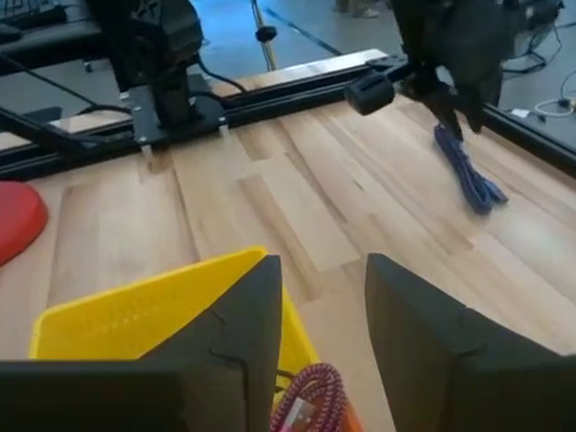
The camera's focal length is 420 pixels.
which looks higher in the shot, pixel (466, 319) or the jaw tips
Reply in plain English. The jaw tips are higher in the shot.
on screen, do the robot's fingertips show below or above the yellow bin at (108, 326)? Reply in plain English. The robot's fingertips appear above the yellow bin at (108, 326) in the photo.
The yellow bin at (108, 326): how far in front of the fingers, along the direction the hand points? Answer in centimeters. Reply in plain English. Along where the gripper points, the separation between its tips and the yellow bin is 13.7 cm.
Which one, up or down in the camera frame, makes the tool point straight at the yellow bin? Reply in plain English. The gripper, to aim squarely at the yellow bin, must move in the image down.
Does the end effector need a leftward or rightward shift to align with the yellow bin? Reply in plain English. With respect to the fingers, the yellow bin is located on the left.
